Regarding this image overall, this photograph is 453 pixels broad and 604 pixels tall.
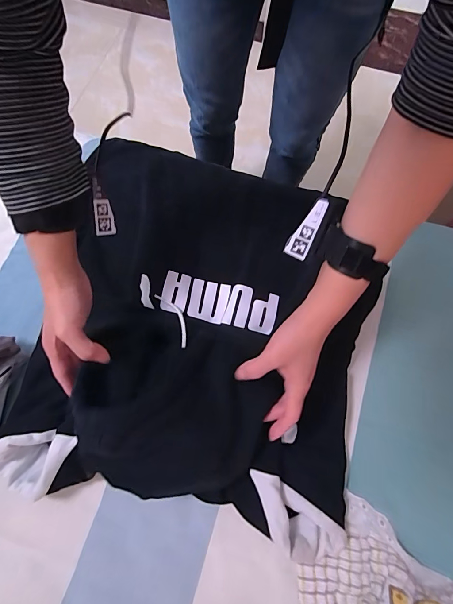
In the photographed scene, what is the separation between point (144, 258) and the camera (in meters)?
0.53

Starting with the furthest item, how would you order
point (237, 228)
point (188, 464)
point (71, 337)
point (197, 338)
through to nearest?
1. point (237, 228)
2. point (197, 338)
3. point (188, 464)
4. point (71, 337)

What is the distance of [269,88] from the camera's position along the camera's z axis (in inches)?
46.66

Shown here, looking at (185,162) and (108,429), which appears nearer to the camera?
(108,429)

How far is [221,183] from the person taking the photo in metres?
0.60

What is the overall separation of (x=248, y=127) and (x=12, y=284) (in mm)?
1023

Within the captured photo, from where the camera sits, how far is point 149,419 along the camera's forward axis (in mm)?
368

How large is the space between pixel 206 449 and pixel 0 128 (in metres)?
0.38

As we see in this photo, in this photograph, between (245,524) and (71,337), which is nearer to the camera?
(71,337)

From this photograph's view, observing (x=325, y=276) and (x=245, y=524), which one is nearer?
(x=325, y=276)

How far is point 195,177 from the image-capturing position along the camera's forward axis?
0.60 meters

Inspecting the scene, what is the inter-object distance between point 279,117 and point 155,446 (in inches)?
24.40

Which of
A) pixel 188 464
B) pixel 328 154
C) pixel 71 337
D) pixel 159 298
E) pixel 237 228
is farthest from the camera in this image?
pixel 328 154

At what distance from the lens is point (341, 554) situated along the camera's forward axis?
1.459 feet

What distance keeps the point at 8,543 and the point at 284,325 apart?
0.45 meters

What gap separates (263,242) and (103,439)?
361mm

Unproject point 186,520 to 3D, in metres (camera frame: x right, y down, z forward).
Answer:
(-0.051, 0.273, 0.471)

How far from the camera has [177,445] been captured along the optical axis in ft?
1.24

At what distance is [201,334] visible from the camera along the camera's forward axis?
442 millimetres

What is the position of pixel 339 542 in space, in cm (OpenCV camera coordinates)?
(13.4, 27.7, 43.8)

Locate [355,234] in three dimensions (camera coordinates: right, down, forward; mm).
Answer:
(126, -68, 324)

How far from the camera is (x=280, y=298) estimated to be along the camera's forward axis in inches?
20.73

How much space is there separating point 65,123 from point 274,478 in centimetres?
46.1
